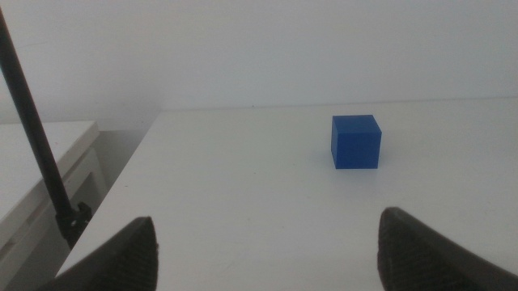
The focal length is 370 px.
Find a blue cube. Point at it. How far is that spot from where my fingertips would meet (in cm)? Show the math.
Where the fingertips would meet: at (270, 241), depth ≈ 11.9 cm
Blue cube: at (355, 141), depth ≈ 44.3 cm
Ahead = object depth − fingertip depth = 44.3 − 11.9 = 32.4 cm
Right of the fingertips ≈ 11.3 cm
Down from the fingertips ≈ -3.6 cm
Distance = √(ahead² + right² + down²) = √(32.4² + 11.3² + (-3.6)²) = 34.5 cm
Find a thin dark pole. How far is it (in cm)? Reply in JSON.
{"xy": [36, 132], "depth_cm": 41.8}
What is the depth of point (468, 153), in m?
0.474
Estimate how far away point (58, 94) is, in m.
0.652
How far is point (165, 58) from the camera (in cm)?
61.2
